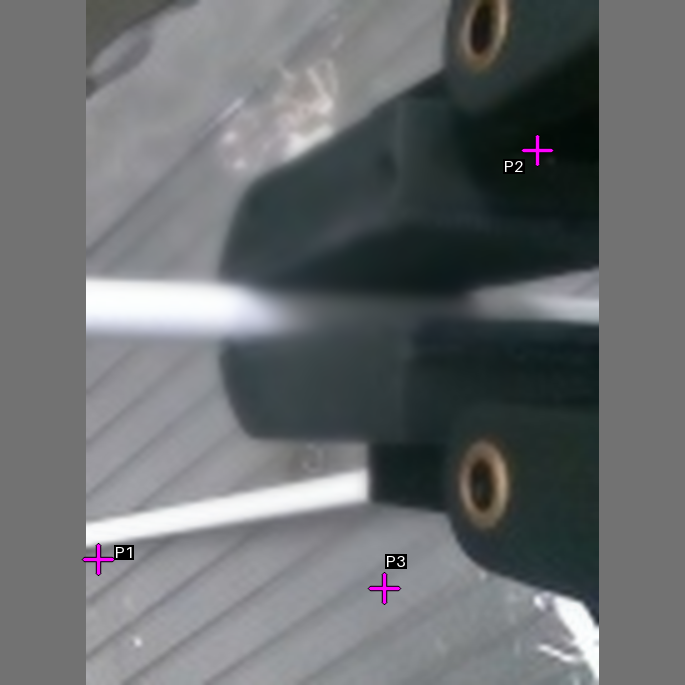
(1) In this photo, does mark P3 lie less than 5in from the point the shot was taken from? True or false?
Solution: false
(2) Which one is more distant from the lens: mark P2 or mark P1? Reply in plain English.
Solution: Seen from the camera, of mark P2 and mark P1 the further one is mark P1.
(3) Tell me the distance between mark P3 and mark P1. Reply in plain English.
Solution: Mark P3 and mark P1 are 2.8in apart.
